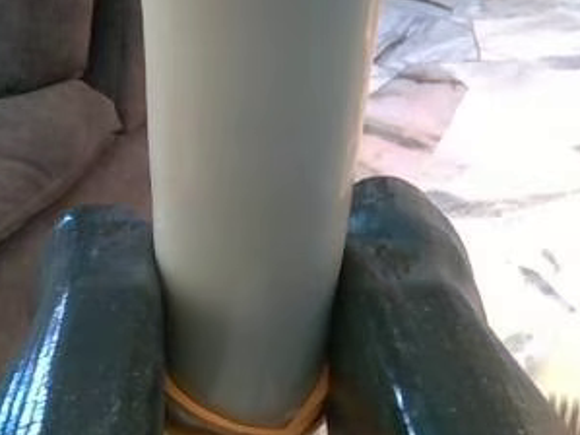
How far does the camera sit from the handle at (239, 144), in m? 0.070 m
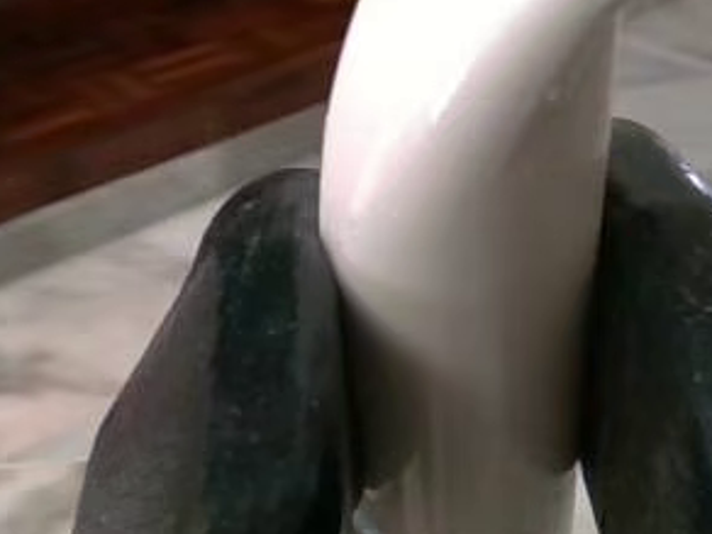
How far does the camera sit from the point at (418, 262), in m? 0.067 m
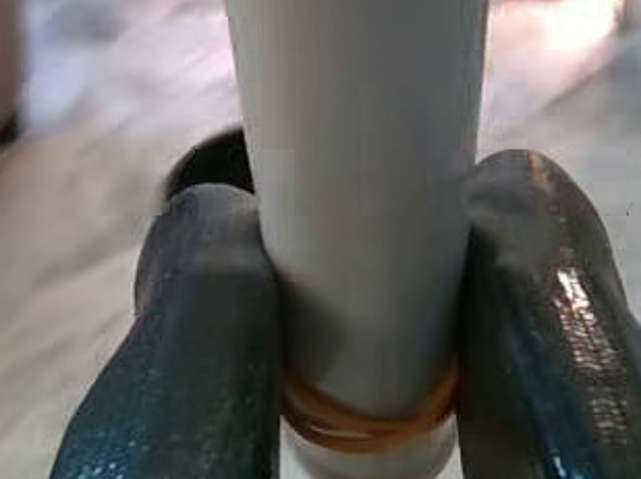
How far does the camera sit from the broom handle at (357, 100), in m? 0.067 m
